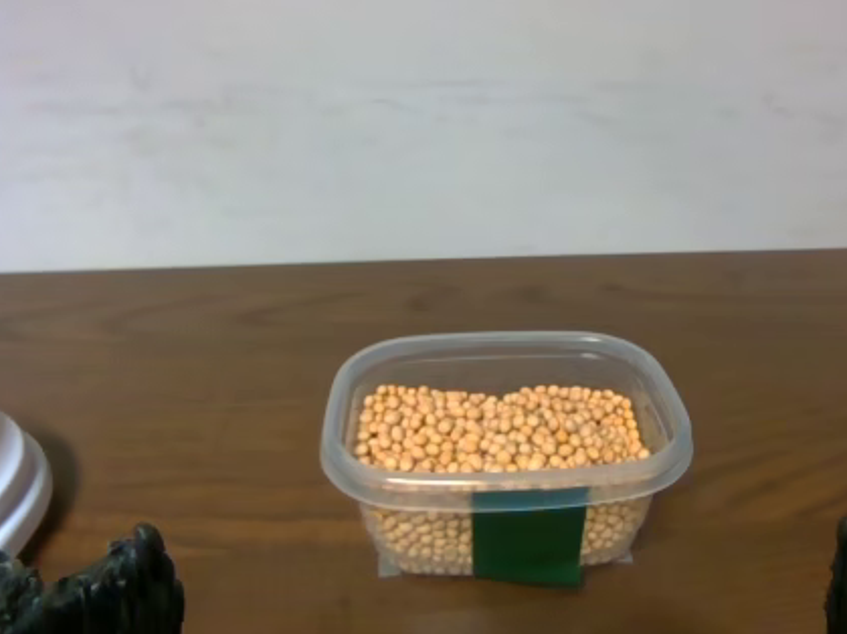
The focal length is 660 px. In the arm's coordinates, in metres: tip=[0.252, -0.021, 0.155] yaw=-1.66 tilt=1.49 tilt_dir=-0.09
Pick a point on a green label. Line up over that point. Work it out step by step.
Green label: at (526, 542)
Spot straight below the gripper: below the image
Gap right in the image ≈ 0.013 m
Gap up in the image ≈ 0.139 m
Image right, in the arm's axes = (cos(yaw), sin(yaw)) = (cos(-1.66), sin(-1.66)) = (-0.089, -0.996)
Image up, in the arm's axes = (-sin(yaw), cos(yaw)) = (0.996, -0.089)
Move = gap right * image right + gap up * image up = 0.013 * (-0.089, -0.996) + 0.139 * (0.996, -0.089) = (0.137, -0.025) m
New position = tip + move = (0.252, -0.021) + (0.137, -0.025) = (0.389, -0.046) m
Distance to move = sqrt(0.137^2 + (-0.025)^2) = 0.139 m
Lined up before moving (within 0.02 m)? 0.139 >= 0.02, so no
